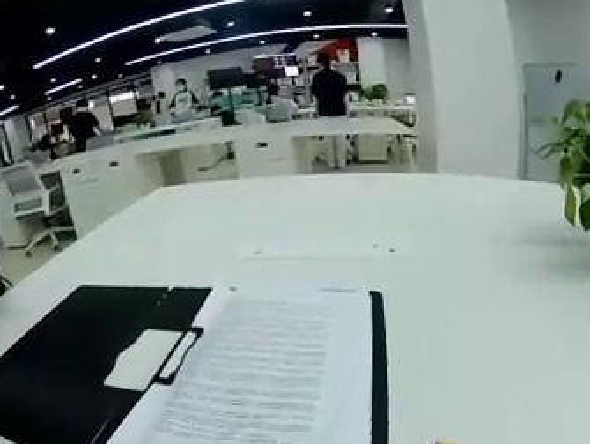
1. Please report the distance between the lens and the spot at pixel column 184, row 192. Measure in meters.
1.12
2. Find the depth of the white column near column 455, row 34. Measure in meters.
2.34
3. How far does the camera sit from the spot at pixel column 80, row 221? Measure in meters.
2.65
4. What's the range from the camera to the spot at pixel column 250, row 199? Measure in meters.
0.95
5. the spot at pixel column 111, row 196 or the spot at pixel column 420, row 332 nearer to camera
spot at pixel column 420, row 332
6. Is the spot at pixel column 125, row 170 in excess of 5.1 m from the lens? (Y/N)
N.
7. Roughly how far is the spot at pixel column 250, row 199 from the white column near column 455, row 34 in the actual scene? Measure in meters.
2.37
